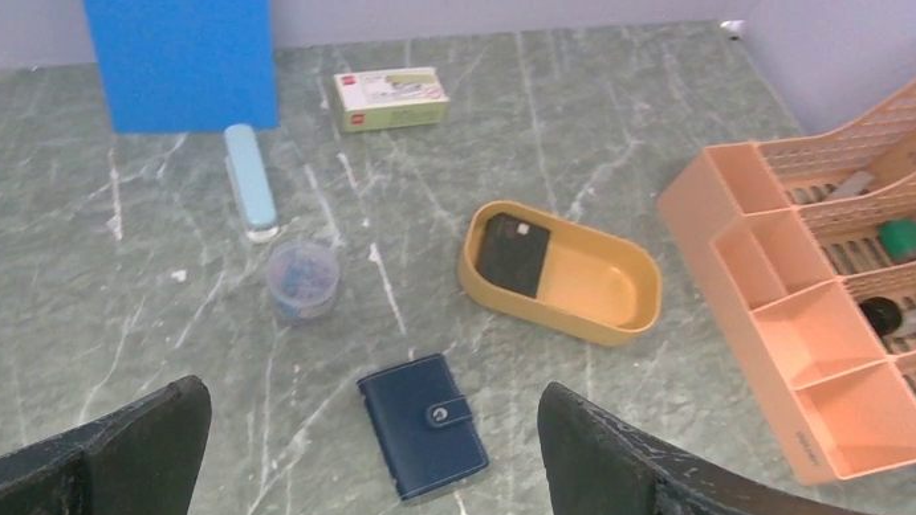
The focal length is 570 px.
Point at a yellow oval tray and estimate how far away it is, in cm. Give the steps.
Location: (598, 297)
Edge pixels: (464, 242), (659, 307)
Size in the image = √((659 − 464)² + (307 − 242)²) = 206 px
Actual size ≈ 19.4 cm
Distance from the camera = focal length × actual size / size in the image = 570 × 19.4 / 206 = 53.7 cm
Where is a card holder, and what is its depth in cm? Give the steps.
Location: (419, 409)
Edge pixels: (402, 364), (446, 484)
Size in the image = √((446 − 402)² + (484 − 364)²) = 128 px
Actual size ≈ 10.5 cm
Distance from the camera = focal length × actual size / size in the image = 570 × 10.5 / 128 = 46.8 cm
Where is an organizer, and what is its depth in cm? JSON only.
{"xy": [855, 392], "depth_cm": 51.8}
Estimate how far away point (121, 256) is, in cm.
50.8
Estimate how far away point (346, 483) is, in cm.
45.7
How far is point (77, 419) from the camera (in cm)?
44.4
